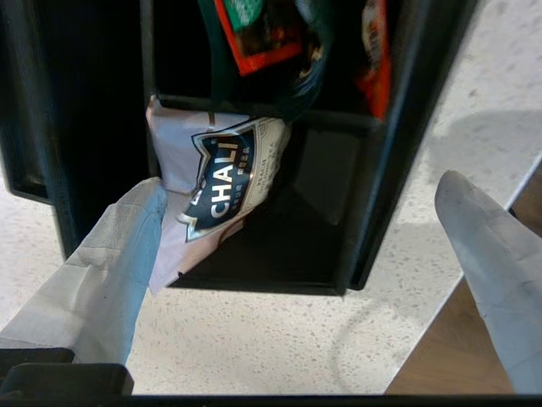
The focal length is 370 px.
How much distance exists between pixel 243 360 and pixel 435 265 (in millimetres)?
174

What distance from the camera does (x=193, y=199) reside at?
138 mm

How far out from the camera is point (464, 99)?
176mm

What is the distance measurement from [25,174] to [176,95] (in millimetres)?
194

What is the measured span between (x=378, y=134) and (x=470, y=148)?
0.293 feet

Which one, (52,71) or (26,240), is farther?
(26,240)

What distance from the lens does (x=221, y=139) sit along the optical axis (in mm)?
126

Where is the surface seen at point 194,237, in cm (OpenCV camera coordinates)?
(-3.1, 1.4, 14.8)

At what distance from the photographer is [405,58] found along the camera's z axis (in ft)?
0.370

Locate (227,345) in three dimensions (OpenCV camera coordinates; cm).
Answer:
(-3.6, 11.7, 30.3)

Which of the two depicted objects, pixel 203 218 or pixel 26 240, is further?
pixel 26 240

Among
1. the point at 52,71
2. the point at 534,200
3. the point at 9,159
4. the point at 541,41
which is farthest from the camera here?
the point at 534,200

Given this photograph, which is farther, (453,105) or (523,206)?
(523,206)

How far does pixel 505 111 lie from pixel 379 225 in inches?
3.18

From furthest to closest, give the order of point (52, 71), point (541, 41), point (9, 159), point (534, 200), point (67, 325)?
point (534, 200)
point (9, 159)
point (541, 41)
point (52, 71)
point (67, 325)

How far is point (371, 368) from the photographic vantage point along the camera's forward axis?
281 millimetres

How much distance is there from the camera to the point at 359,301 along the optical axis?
256 mm

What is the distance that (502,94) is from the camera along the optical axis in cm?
17.2

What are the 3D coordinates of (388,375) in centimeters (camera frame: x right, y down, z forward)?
(9.0, 13.2, 28.0)

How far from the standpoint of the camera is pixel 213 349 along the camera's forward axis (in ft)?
1.010

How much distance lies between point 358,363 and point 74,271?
0.245 m

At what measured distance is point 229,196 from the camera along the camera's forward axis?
14.2 centimetres

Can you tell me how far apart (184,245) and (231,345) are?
183mm
